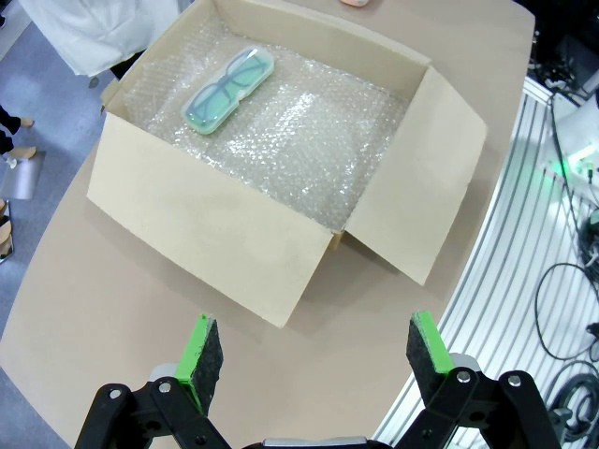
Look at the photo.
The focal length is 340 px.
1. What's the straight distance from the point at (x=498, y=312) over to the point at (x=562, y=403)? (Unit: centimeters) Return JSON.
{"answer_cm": 27.1}
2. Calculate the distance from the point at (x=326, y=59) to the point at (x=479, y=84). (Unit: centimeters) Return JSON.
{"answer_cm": 26.6}
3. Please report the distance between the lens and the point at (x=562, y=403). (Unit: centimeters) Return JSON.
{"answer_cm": 47.4}
